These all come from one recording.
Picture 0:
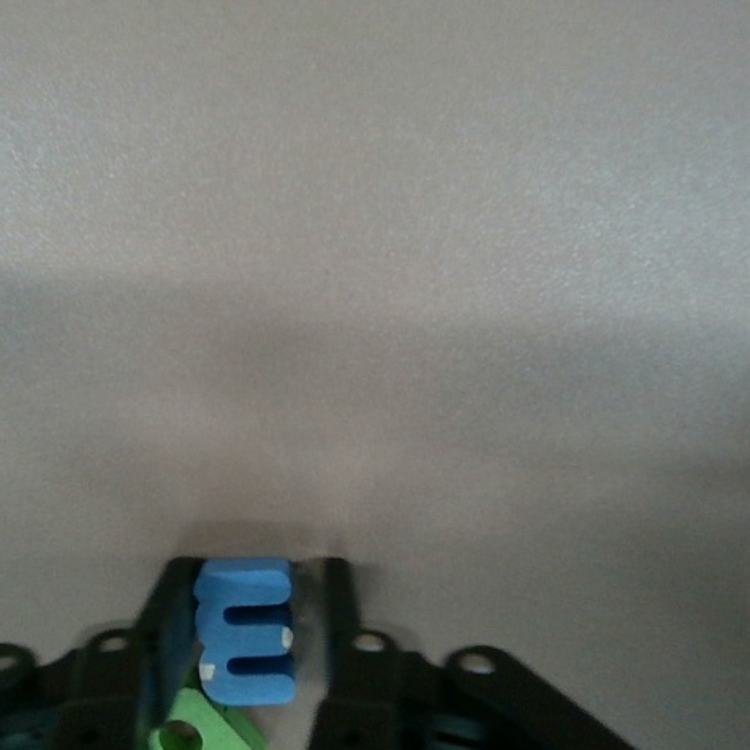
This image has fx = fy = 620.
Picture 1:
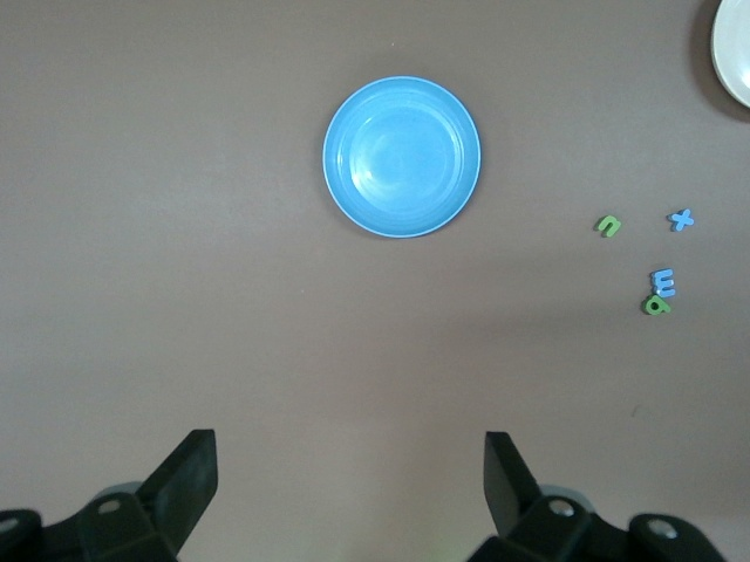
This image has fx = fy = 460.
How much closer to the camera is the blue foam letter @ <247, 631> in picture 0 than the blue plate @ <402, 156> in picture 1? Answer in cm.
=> 44.6 cm
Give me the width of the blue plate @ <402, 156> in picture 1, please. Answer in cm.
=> 20.0 cm
